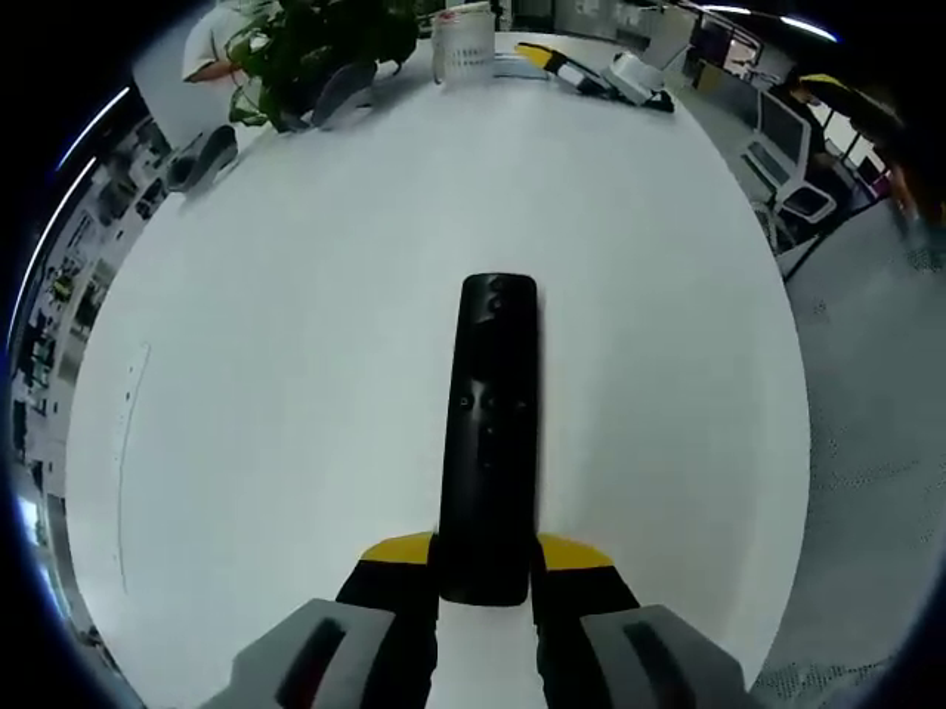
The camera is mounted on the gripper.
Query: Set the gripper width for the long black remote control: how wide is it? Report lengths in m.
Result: 0.04
